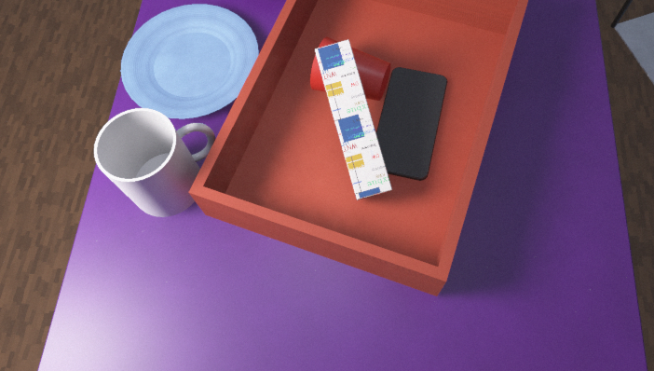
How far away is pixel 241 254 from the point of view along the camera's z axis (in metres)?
0.673

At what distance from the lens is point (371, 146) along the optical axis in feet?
2.117

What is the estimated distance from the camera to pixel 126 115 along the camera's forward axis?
2.069 feet

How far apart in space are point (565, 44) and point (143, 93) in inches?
23.33

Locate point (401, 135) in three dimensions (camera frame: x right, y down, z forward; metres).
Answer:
(0.097, -0.065, 0.712)

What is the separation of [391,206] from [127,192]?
12.31 inches

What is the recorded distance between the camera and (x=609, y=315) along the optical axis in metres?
0.622

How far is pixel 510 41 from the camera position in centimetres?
68.4

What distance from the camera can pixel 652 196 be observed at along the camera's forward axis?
159.2cm

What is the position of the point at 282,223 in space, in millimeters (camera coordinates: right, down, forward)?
(-49, 41, 607)

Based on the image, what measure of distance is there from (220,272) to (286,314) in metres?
0.096

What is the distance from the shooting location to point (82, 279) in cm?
67.3

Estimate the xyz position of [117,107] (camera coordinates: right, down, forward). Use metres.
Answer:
(-0.289, -0.108, 0.765)

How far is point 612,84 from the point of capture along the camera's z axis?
174.4 cm

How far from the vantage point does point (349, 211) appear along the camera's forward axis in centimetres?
68.5

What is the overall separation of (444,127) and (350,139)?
15.0 cm

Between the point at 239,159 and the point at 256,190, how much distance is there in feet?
0.158
